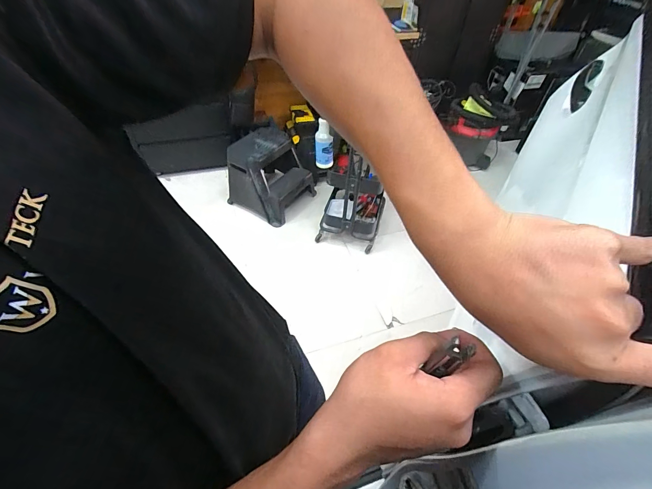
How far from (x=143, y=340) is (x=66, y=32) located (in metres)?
0.17

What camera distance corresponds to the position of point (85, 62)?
18.6cm

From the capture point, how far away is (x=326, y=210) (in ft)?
6.33

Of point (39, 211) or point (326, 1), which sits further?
point (326, 1)

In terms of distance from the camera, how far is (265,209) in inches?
83.88

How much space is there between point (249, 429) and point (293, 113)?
275.6cm

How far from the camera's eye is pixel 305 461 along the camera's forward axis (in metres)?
0.22

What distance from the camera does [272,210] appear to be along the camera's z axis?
2.11 meters

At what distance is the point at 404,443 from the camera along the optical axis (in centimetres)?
21.1

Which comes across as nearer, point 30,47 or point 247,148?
point 30,47

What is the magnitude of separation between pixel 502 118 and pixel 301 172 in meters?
1.49

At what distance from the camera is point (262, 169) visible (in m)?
1.99

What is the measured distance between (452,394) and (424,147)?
16.2 cm

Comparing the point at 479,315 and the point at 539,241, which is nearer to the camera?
the point at 539,241

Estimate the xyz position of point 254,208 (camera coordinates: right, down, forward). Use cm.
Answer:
(-48.4, -24.7, 217.6)

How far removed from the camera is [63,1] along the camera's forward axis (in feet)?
0.53

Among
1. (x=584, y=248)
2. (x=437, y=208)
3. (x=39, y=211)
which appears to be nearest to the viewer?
(x=39, y=211)

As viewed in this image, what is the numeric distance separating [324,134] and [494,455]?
1513mm

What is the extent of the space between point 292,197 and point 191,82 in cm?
194.1

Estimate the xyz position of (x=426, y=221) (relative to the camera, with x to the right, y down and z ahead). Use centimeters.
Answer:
(6.6, -1.5, 21.1)

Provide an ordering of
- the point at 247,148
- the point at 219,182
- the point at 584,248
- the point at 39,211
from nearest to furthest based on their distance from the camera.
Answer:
the point at 39,211, the point at 584,248, the point at 247,148, the point at 219,182

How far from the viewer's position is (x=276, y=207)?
6.900 feet

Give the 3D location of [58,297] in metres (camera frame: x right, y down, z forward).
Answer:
(-0.125, 0.025, 0.150)
